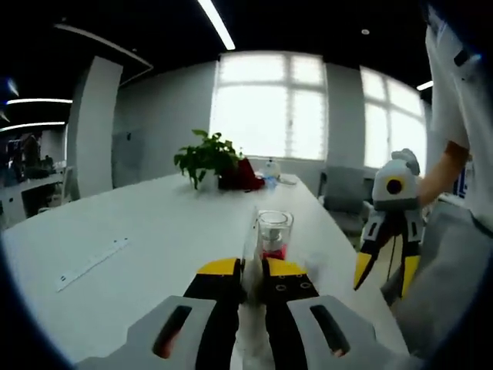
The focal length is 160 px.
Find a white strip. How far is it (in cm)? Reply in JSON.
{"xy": [115, 246], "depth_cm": 28.5}
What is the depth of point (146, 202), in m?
0.633
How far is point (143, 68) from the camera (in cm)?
219.2
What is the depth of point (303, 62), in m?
2.035
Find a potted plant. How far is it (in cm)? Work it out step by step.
Position in the image: (208, 159)
Endpoints: (188, 174), (221, 141)
Apparent size = sqrt((221 - 188)^2 + (174 - 141)^2) = 47 px
Real size ≈ 26.1 cm
Depth = focal length * real size / apparent size = 160 * 26.1 / 47 = 88.9 cm
